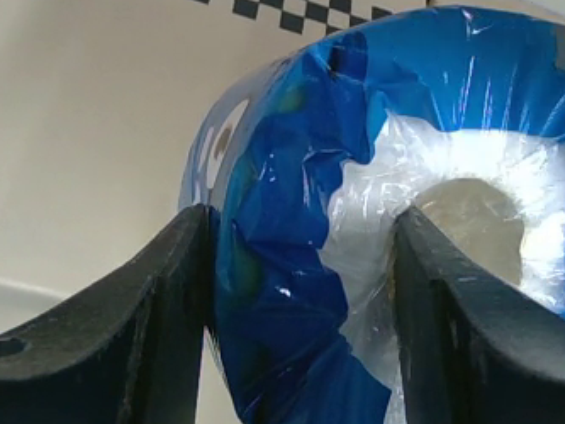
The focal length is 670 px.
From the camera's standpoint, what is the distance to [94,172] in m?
0.26

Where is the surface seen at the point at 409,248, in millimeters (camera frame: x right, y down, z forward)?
(23, 6, 120)

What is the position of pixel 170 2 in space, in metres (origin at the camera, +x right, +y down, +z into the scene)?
(-0.053, -0.100, 0.310)

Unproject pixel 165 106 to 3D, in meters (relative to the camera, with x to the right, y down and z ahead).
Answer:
(-0.050, -0.045, 0.283)

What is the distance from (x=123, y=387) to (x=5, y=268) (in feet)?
0.56

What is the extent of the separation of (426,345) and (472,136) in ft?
0.15

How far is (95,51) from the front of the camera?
11.16 inches

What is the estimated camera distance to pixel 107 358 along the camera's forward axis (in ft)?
0.24

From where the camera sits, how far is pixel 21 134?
10.04 inches

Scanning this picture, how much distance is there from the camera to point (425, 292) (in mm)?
108

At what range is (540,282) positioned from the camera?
0.483 feet

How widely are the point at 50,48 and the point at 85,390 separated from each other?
0.788 ft

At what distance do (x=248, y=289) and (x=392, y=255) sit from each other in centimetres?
3.1

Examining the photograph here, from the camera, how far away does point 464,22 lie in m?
0.13

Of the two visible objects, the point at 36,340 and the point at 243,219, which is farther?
the point at 243,219

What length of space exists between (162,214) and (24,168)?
0.174 feet

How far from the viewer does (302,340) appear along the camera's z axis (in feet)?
0.42

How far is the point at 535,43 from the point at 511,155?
24 millimetres

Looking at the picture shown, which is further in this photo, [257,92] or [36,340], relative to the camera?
[257,92]

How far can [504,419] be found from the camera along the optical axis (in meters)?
0.07

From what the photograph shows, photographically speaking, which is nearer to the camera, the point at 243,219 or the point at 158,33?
the point at 243,219

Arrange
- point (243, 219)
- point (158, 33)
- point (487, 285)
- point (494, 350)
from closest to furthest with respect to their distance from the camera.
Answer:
1. point (494, 350)
2. point (487, 285)
3. point (243, 219)
4. point (158, 33)

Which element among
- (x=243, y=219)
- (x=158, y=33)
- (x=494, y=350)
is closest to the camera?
(x=494, y=350)
